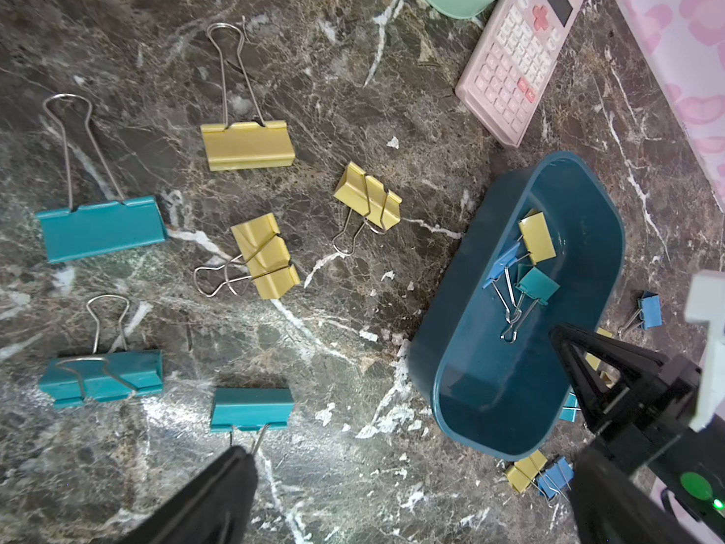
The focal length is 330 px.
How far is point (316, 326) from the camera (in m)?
0.260
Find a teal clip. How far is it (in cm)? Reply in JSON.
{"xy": [104, 227], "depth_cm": 17.9}
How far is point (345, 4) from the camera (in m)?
0.236
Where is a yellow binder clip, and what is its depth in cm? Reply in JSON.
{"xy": [245, 145], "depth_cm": 20.9}
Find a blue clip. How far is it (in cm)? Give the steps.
Location: (249, 410)
Endpoints: (252, 388), (252, 430)
Span in the image = 430 - 388 = 42 px
Physical span: about 3.0 cm
Distance = focal length * physical span / span in the image = 330 * 3.0 / 42 = 23.6 cm
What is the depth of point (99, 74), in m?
0.181
